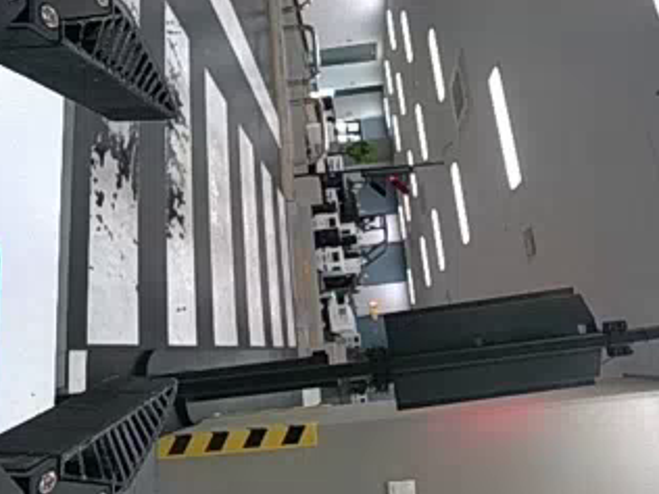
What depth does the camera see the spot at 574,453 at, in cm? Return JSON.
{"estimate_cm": 202.9}

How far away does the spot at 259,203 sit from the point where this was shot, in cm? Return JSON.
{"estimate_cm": 523.8}

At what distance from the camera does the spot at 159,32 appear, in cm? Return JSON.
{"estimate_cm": 290.0}

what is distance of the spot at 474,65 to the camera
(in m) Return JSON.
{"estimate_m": 5.505}

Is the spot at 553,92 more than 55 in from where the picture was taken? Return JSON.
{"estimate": true}

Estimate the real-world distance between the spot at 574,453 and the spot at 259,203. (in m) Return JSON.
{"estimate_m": 4.012}

